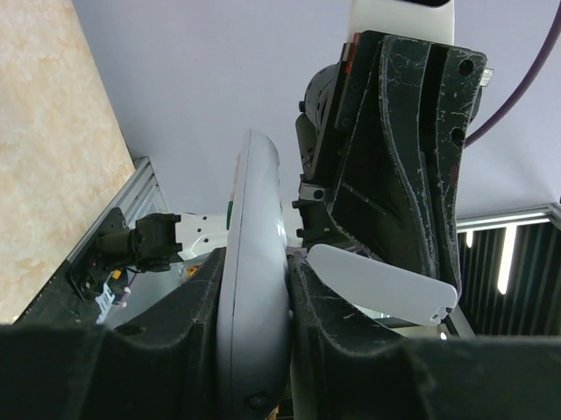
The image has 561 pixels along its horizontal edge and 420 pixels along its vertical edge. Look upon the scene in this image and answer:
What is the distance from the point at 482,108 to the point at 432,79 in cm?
73.0

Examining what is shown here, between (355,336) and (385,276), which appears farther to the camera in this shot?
(385,276)

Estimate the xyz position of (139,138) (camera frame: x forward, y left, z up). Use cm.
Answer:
(84.0, 32.0, 16.2)

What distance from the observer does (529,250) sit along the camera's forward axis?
2.464m

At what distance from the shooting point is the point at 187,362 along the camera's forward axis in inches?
2.39

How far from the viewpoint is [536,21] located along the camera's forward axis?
72.9 centimetres

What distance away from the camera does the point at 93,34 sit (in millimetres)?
725

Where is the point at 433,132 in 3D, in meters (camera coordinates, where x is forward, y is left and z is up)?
(0.183, -0.072, 0.037)

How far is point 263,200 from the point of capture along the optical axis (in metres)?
0.137

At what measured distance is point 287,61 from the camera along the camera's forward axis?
762 mm

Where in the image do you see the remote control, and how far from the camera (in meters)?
(255, 192), 0.140 meters

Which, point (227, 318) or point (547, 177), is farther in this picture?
point (547, 177)

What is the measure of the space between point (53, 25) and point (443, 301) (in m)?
0.693

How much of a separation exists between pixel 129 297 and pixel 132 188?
8.97 inches

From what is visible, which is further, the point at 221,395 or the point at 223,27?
the point at 223,27

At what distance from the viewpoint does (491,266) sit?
9.271ft

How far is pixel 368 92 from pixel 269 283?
12.6 centimetres

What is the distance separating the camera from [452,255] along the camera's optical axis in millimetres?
163
